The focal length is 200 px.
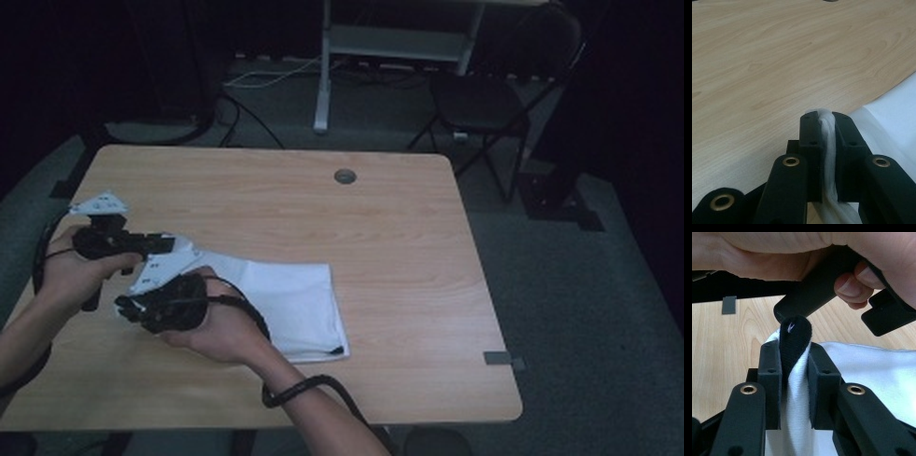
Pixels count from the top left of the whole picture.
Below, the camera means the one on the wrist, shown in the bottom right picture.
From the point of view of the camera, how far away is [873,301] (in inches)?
5.17

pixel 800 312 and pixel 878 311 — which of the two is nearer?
pixel 878 311

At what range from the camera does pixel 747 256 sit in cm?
10.4

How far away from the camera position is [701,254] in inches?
3.93

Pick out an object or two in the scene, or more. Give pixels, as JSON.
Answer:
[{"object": "cloth", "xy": [899, 376]}]

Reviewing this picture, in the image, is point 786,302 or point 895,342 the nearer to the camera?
point 786,302

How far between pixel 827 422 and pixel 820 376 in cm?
2.0

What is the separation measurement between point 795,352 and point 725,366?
166 mm

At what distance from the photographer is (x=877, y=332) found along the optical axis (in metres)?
0.13

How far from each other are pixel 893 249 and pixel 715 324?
25.8 cm

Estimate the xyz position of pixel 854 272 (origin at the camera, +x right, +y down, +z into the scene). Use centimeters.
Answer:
(2.7, -3.9, 11.6)

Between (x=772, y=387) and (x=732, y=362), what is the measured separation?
179 mm

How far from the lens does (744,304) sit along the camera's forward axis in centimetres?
32.2

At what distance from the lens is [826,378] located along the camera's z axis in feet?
0.25

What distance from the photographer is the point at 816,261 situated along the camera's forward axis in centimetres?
13.1

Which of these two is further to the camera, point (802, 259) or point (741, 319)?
point (741, 319)

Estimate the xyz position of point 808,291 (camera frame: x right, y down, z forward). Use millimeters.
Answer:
(2, -35, 138)

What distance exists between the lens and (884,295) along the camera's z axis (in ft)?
0.41
